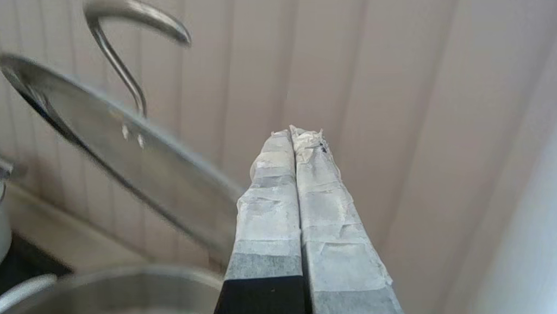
Euclidean the pot at (121, 298)–the spot at pixel (54, 210)	363 mm
the spot at pixel (120, 223) camera range	615 mm
nearer the camera, the pot at (121, 298) or the spot at pixel (467, 270)	the spot at pixel (467, 270)
